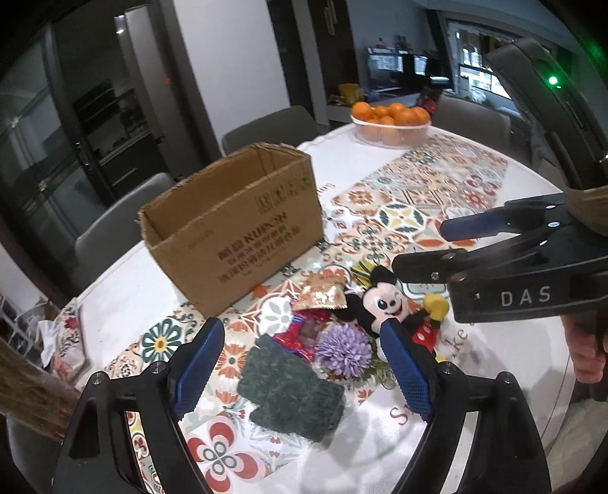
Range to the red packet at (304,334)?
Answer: 10.7 in
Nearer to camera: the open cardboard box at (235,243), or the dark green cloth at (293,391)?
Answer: the dark green cloth
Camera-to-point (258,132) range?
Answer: 26.4 in
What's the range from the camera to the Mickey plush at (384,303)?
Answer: 9.6 in
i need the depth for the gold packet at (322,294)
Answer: 10.8 in
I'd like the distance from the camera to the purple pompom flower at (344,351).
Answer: 8.5 in
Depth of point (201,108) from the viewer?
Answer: 42.0 in
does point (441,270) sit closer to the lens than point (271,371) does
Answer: yes
